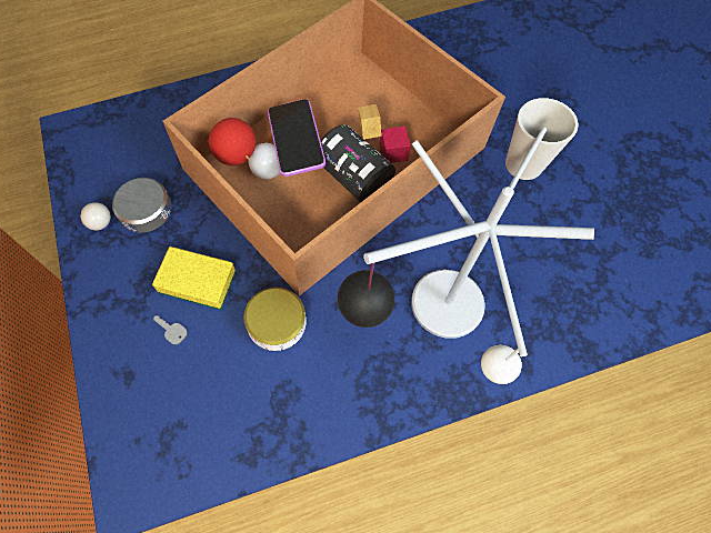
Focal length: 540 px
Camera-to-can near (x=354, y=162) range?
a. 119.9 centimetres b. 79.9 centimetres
b

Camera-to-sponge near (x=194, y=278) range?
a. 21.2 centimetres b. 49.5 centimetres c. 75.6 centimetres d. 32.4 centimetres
c

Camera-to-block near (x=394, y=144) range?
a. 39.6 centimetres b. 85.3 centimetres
b

